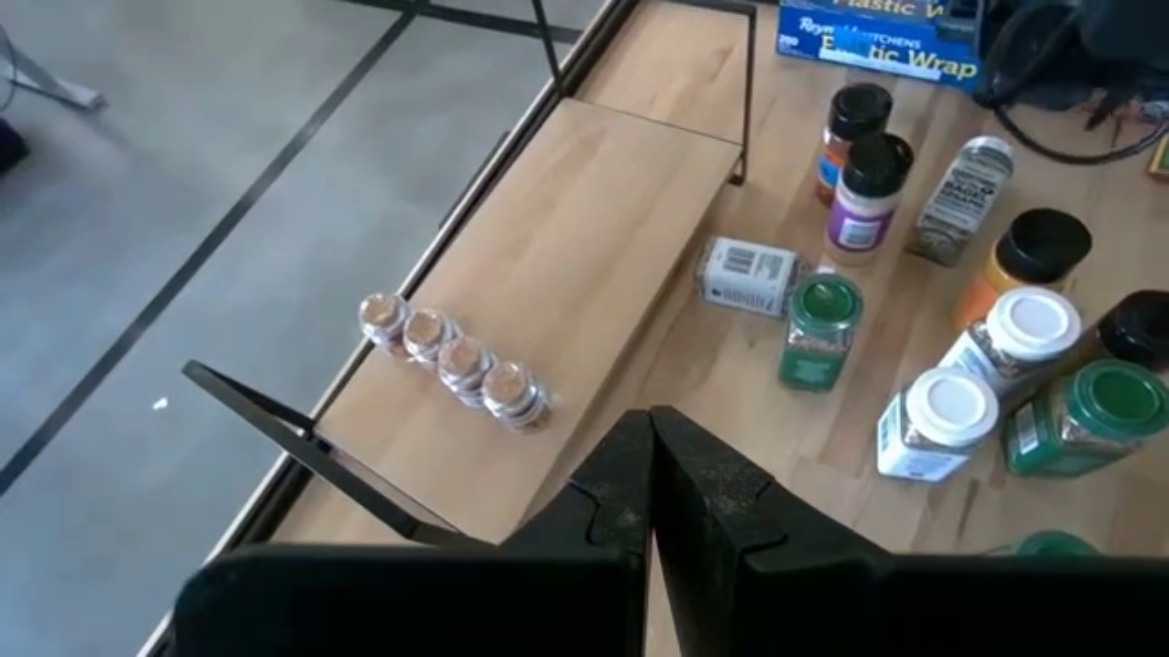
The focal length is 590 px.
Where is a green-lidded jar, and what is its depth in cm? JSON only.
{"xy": [826, 311], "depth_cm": 38.0}
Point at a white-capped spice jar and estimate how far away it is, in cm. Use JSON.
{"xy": [1016, 340], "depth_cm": 34.9}
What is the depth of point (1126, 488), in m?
0.395
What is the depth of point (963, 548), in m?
0.398
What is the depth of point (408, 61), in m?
2.232
